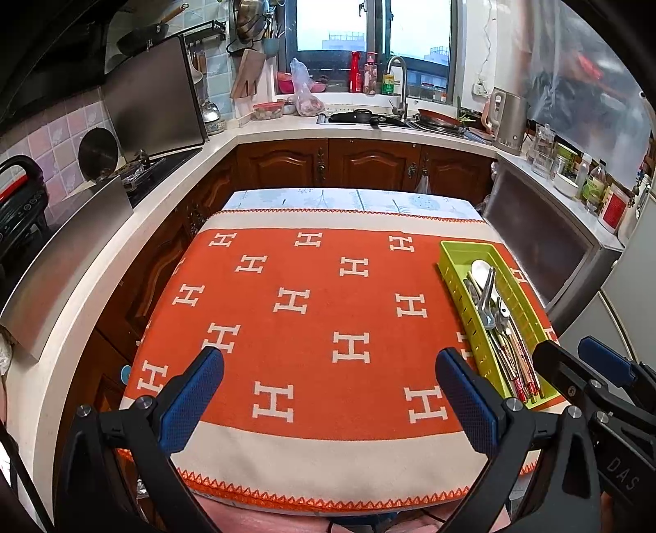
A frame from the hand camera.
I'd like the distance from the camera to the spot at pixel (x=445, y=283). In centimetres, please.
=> 38.4
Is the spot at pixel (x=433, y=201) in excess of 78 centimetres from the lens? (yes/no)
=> No.
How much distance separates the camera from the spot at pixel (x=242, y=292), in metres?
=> 0.372
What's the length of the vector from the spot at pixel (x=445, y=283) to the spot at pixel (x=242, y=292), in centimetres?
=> 32.4
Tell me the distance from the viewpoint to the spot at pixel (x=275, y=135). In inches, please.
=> 31.9
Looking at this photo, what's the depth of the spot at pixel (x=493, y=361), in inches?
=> 9.3
